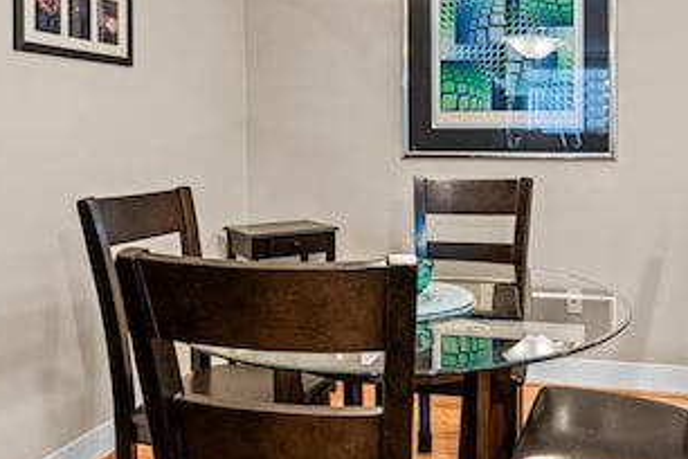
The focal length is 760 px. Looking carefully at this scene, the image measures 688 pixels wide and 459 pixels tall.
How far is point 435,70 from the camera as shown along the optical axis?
3.40 meters

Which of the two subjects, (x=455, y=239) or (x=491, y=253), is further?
(x=455, y=239)

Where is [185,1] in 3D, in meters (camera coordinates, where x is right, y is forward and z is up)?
(-0.66, 3.21, 0.96)

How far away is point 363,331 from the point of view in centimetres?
104

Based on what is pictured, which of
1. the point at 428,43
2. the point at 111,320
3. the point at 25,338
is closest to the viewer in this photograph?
the point at 111,320

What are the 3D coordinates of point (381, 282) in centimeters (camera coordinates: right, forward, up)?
(5, 101, -7)

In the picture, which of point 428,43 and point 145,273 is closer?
point 145,273

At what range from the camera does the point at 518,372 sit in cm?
215

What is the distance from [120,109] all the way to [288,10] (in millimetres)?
1122

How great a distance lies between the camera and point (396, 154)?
353cm

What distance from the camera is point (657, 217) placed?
313 cm

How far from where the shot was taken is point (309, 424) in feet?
3.70

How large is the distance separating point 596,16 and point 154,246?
2.02m

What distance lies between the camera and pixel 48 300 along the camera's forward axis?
2.59 meters

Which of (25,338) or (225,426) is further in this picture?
(25,338)

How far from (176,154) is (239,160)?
55 cm

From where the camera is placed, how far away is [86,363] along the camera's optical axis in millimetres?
2789

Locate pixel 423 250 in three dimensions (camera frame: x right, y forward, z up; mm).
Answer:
(278, 2621, -69)

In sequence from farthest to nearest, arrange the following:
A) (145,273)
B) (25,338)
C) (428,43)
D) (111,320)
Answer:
(428,43), (25,338), (111,320), (145,273)

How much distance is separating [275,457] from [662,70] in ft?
8.45

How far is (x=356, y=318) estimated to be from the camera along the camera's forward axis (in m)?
1.04

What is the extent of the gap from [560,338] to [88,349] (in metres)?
1.75

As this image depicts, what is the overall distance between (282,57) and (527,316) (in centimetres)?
222
